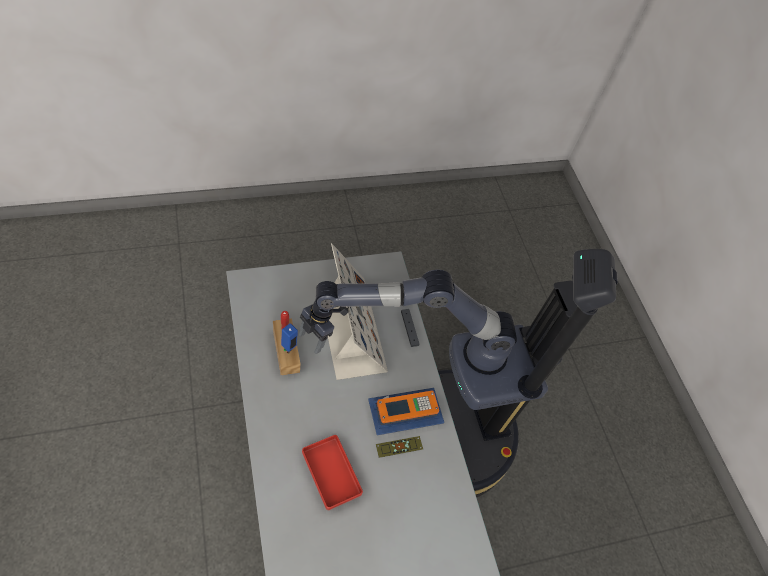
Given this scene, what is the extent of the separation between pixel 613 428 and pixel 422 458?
1531mm

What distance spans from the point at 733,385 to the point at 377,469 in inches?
75.67

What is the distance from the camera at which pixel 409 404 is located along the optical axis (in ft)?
7.604

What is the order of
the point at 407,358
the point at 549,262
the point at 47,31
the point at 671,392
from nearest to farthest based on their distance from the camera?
the point at 407,358
the point at 47,31
the point at 671,392
the point at 549,262

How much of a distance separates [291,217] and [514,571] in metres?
2.227

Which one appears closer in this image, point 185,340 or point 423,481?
point 423,481

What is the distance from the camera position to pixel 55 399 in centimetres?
307.8

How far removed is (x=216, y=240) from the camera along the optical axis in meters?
3.702

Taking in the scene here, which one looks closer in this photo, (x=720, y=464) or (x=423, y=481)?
(x=423, y=481)

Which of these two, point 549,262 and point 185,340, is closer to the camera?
point 185,340

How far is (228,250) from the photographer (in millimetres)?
3675

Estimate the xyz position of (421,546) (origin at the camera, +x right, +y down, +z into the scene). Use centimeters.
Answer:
(12.0, 82.8, 210.5)

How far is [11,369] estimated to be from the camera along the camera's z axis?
3130 millimetres

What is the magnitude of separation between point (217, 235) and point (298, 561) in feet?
7.056

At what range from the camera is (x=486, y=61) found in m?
3.468

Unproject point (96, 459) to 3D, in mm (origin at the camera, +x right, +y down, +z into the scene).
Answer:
(-1292, 770, 2951)

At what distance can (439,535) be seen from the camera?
2.131 metres

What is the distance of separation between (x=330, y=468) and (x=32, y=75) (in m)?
2.207

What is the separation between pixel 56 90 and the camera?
3.021 metres

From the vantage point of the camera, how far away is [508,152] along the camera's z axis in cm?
412.6

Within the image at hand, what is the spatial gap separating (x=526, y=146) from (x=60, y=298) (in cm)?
282.2

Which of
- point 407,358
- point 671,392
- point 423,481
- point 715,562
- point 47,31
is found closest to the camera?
point 423,481

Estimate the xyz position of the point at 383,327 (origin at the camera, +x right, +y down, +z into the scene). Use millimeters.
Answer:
(-2, 153, 2538)
